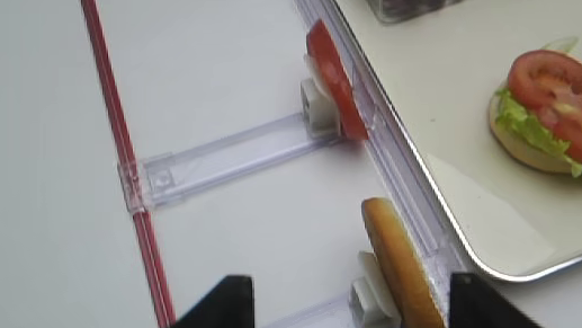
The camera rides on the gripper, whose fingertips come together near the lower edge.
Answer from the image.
[request] Is the separation between the red tomato slice at pixel <320, 45> and the tool tip below 10 cm?
1) No 2) Yes
[reply] 1
